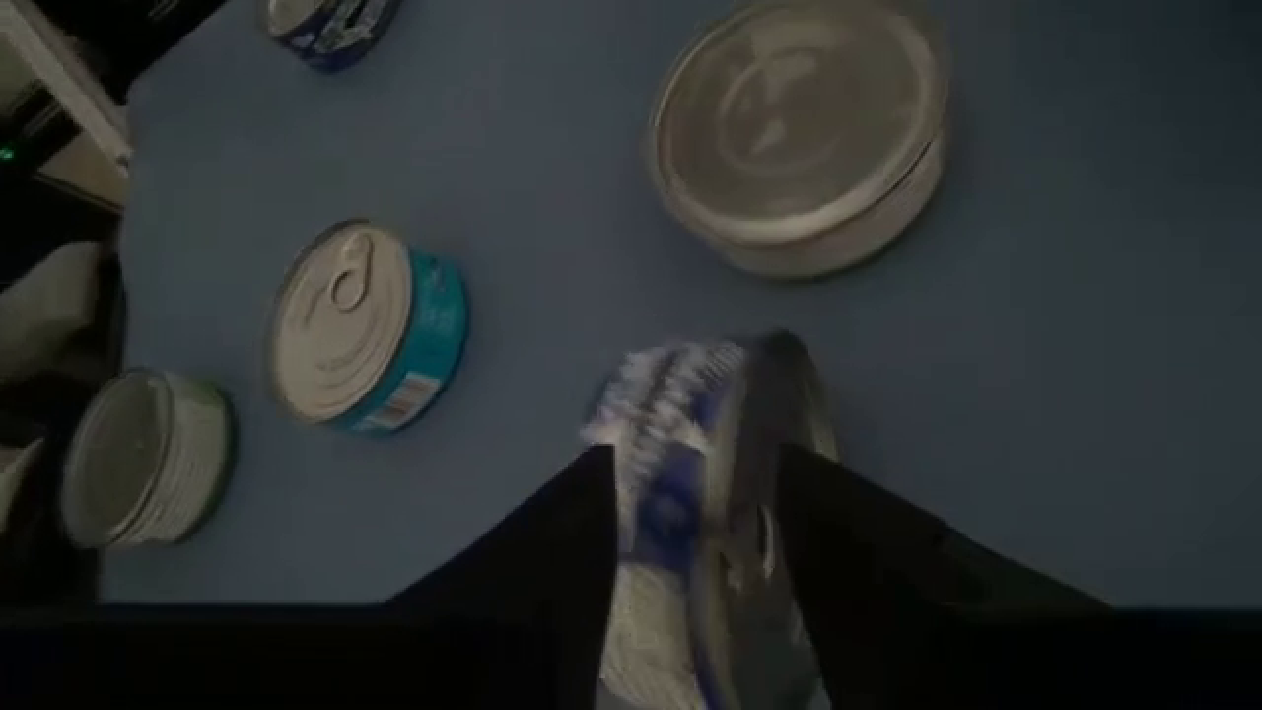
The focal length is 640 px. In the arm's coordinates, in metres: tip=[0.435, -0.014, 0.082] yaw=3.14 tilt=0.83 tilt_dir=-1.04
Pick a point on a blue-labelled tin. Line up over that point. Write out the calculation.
Blue-labelled tin: pixel (330, 30)
Spot straight below the gripper: (696, 467)
Gap right in the picture ≈ -0.225 m
Gap up in the picture ≈ 0.256 m
Picture right, in the arm's axes = (cos(yaw), sin(yaw)) = (cos(3.14), sin(3.14)) = (-1.000, 0.002)
Picture up, in the arm's axes = (-sin(yaw), cos(yaw)) = (-0.002, -1.000)
Move = gap right × picture right + gap up × picture up = -0.225 × (-1.000, 0.002) + 0.256 × (-0.002, -1.000) = (0.224, -0.256) m
Goal = tip + move = (0.435, -0.014) + (0.224, -0.256) = (0.659, -0.270) m
Length of the move = √(0.224² + (-0.256)²) = 0.340 m
Lined up before moving (within 0.02 m)? 0.340 ≥ 0.02, so no
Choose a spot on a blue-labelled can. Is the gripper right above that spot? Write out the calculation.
Blue-labelled can: pixel (369, 318)
Spot straight below the gripper: (696, 467)
Gap right in the picture ≈ -0.156 m
Gap up in the picture ≈ 0.077 m
Picture right, in the arm's axes = (cos(yaw), sin(yaw)) = (cos(3.14), sin(3.14)) = (-1.000, 0.002)
Picture up, in the arm's axes = (-sin(yaw), cos(yaw)) = (-0.002, -1.000)
Move = gap right × picture right + gap up × picture up = -0.156 × (-1.000, 0.002) + 0.077 × (-0.002, -1.000) = (0.156, -0.077) m
Goal = tip + move = (0.435, -0.014) + (0.156, -0.077) = (0.591, -0.091) m
Length of the move = √(0.156² + (-0.077)²) = 0.174 m
Lined up (within 0.02 m)? 0.174 ≥ 0.02, so no
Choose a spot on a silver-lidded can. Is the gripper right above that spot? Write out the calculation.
Silver-lidded can: pixel (795, 131)
Spot straight below the gripper: (696, 467)
Gap right in the picture ≈ 0.011 m
Gap up in the picture ≈ 0.101 m
Picture right, in the arm's axes = (cos(yaw), sin(yaw)) = (cos(3.14), sin(3.14)) = (-1.000, 0.002)
Picture up, in the arm's axes = (-sin(yaw), cos(yaw)) = (-0.002, -1.000)
Move = gap right × picture right + gap up × picture up = 0.011 × (-1.000, 0.002) + 0.101 × (-0.002, -1.000) = (-0.011, -0.101) m
Goal = tip + move = (0.435, -0.014) + (-0.011, -0.101) = (0.424, -0.115) m
Length of the move = √((-0.011)² + (-0.101)²) = 0.102 m
Lined up (within 0.02 m)? 0.102 ≥ 0.02, so no
